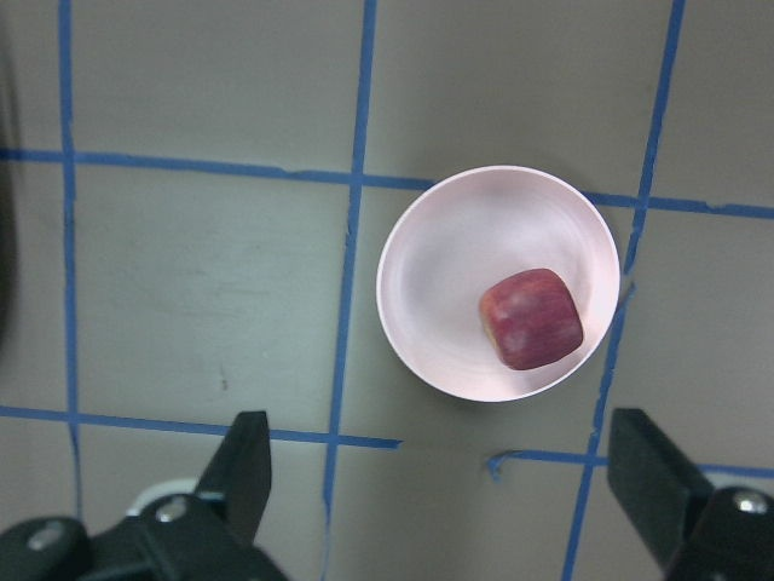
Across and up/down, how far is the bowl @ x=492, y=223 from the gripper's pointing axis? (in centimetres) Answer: 5.2 cm to the right, then 3.2 cm up
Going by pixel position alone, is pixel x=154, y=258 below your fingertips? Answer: no
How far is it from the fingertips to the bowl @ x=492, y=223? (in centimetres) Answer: 27.4 cm
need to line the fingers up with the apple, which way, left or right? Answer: right
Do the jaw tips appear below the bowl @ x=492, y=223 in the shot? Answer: yes
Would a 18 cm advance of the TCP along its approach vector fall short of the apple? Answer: yes
